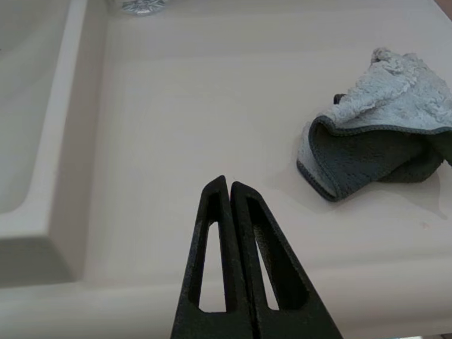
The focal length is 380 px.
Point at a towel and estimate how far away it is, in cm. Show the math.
Pixel: (386, 133)
Endpoints: (383, 47), (394, 181)
Apparent span = √((394 − 383)² + (181 − 47)²) = 134 px
Physical span ≈ 9.4 cm
Depth = focal length × physical span / apparent span = 380 × 9.4 / 134 = 26.7 cm
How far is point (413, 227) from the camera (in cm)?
26.3
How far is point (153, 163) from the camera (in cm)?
29.0
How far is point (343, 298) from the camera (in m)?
0.239
